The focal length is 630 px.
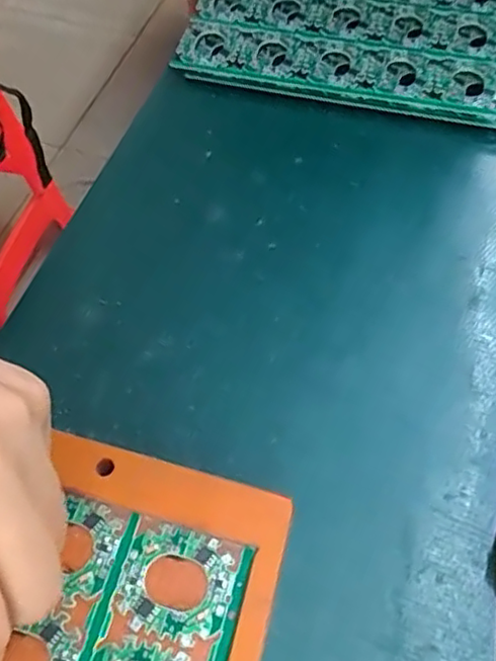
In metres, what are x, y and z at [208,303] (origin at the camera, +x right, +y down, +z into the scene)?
(-0.017, -0.012, 0.268)

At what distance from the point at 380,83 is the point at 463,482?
20.3 cm

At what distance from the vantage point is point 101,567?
0.208 metres

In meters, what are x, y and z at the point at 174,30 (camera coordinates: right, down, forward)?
(-0.178, -0.727, 1.485)

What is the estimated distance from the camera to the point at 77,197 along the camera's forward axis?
47.31 inches

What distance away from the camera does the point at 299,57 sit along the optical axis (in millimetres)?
332

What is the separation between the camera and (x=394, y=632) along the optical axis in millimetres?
211

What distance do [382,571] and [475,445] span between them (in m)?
0.060

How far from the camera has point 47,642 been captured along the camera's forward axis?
0.197 m

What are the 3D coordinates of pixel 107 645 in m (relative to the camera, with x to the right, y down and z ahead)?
(-0.043, 0.096, 0.198)

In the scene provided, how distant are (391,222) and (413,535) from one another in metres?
0.138

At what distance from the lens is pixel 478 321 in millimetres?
267

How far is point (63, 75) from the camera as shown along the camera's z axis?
1.530m

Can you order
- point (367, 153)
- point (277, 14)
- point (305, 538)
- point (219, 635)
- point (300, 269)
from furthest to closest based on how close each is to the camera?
point (277, 14), point (367, 153), point (300, 269), point (305, 538), point (219, 635)

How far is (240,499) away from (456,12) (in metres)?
0.298

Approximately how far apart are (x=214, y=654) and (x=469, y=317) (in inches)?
6.40

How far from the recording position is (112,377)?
9.88 inches

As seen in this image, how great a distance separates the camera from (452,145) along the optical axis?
31.8 centimetres

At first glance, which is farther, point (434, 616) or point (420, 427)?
point (420, 427)

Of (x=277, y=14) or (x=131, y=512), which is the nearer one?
(x=131, y=512)

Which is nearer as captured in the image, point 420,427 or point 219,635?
point 219,635

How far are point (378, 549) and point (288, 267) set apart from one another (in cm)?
12.1

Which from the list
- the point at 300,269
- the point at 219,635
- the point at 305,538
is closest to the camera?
the point at 219,635
